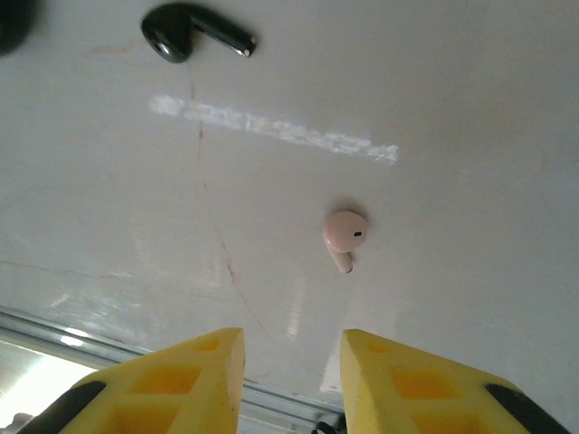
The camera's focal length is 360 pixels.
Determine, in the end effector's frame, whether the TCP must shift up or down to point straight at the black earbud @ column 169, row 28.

up

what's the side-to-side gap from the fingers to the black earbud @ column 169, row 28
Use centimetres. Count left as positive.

3.5

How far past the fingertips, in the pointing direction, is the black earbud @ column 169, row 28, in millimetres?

42

